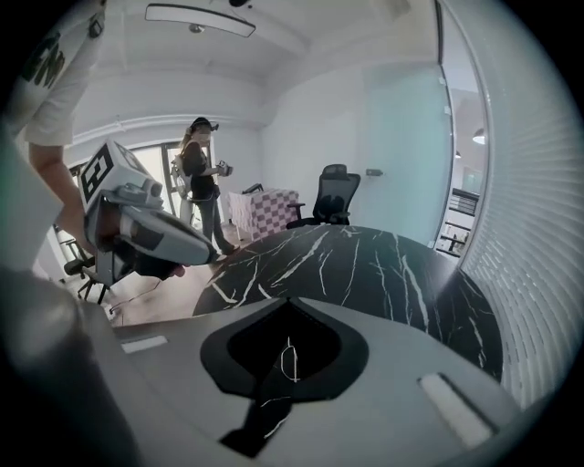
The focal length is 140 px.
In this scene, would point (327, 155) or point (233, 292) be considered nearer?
point (233, 292)

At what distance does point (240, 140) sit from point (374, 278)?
10.591ft

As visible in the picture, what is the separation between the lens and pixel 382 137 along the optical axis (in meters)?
1.21

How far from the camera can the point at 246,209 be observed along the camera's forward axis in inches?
57.71

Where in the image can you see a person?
(201, 182)

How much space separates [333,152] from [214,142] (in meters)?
2.23

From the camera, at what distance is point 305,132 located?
6.236 ft

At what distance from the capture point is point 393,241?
0.49 meters

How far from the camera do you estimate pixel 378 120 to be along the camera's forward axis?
1169mm

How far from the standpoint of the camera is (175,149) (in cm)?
191.3

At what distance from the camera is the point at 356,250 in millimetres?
450

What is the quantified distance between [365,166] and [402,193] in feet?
1.78

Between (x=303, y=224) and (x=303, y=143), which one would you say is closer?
(x=303, y=224)

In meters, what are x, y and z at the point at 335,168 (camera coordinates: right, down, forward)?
(0.501, -0.710, 1.461)

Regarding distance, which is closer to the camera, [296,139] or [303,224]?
[303,224]

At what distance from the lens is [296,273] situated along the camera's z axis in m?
0.36

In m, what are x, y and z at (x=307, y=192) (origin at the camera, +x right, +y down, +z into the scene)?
(0.251, -0.608, 2.195)

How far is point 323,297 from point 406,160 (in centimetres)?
168.7
